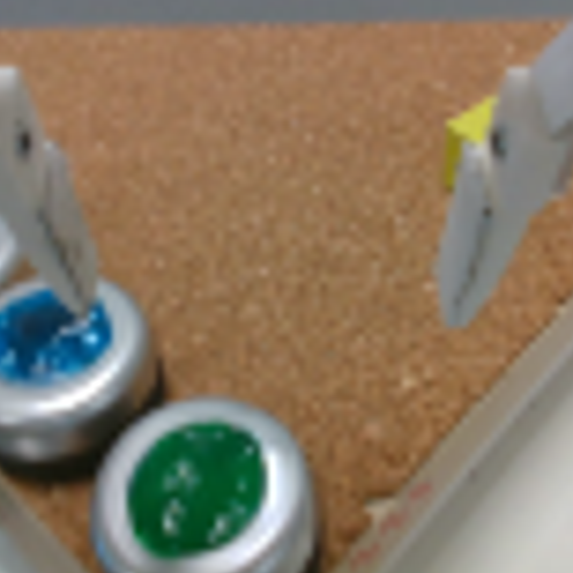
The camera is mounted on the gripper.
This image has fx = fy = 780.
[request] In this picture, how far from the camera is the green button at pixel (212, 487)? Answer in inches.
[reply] Approximately 9.0 in.
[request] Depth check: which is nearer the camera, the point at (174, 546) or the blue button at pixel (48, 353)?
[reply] The point at (174, 546).
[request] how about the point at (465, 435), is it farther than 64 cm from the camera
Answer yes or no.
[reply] No.
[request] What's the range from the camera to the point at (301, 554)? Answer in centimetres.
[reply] Approximately 23.4 cm.
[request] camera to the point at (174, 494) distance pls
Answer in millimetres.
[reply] Approximately 227 mm.
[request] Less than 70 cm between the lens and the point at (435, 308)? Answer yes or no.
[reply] Yes.
